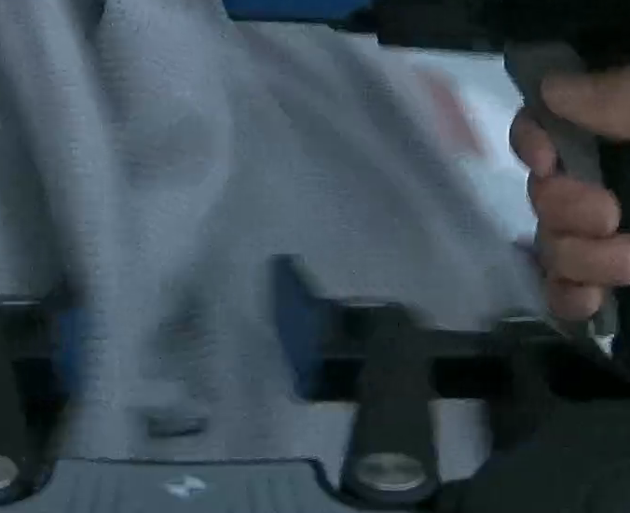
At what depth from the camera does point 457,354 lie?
98mm

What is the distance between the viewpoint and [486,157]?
43.1cm

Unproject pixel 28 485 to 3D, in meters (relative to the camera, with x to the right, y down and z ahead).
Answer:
(-0.027, 0.024, 0.064)

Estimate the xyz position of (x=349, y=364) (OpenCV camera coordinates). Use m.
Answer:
(0.006, 0.017, 0.107)

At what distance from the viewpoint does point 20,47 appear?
0.166m

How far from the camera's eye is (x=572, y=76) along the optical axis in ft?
0.643

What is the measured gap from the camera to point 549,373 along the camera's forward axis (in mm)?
94

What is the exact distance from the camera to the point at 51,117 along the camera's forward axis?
161 mm

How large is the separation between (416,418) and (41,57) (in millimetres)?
138

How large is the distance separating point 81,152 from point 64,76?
0.023m

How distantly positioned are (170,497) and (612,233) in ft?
0.555

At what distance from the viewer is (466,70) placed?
49.6 cm

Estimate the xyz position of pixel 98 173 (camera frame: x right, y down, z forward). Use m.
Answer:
(-0.051, -0.019, 0.160)

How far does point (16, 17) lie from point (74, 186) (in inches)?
2.21

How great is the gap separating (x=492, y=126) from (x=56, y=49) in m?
0.358

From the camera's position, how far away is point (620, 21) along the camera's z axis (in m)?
0.181

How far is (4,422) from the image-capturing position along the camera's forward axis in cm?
7.1
